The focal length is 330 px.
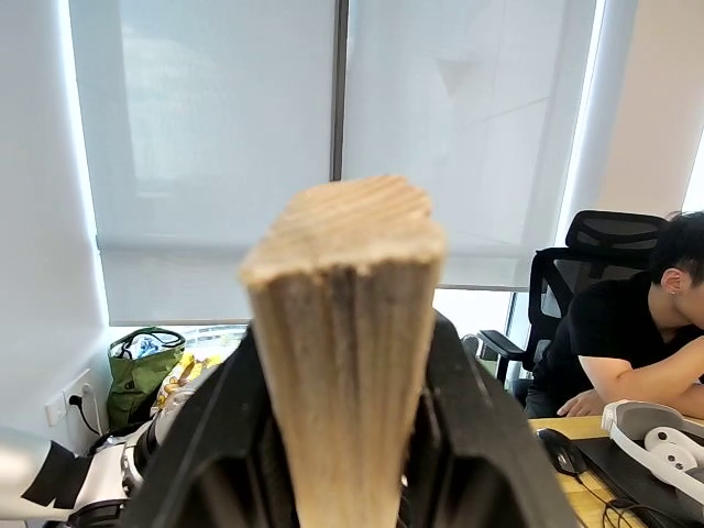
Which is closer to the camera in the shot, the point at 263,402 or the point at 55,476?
the point at 263,402

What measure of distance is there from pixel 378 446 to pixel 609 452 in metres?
0.803

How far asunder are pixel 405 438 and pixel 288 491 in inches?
1.03

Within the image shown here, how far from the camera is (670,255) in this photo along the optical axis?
2.559 feet

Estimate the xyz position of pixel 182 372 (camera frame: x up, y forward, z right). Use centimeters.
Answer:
(-36.1, 136.6, -69.4)

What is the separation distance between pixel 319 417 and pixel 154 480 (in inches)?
1.09

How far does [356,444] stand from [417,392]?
0.016 metres

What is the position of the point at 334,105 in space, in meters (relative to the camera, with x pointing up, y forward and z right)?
(0.746, 1.394, -0.071)

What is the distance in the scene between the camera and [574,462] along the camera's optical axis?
61.2 cm

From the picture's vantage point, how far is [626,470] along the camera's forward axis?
1.934ft

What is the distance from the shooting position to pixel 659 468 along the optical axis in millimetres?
532

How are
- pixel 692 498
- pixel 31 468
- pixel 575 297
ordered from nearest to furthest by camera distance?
pixel 31 468, pixel 692 498, pixel 575 297

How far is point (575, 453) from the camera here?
0.628 meters

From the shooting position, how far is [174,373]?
4.458ft

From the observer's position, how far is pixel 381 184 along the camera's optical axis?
80 millimetres

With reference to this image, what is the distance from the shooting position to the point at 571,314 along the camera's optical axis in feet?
3.097

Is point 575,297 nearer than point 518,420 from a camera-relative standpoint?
No

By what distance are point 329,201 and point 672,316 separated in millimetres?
1076

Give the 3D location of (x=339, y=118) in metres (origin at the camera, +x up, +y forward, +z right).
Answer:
(0.699, 1.409, -0.054)

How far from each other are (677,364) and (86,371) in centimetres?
185.2

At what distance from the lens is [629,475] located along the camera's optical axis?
22.79 inches

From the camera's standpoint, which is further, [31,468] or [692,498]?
[692,498]

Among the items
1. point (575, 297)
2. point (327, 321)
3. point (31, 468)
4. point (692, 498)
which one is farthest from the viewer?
point (575, 297)
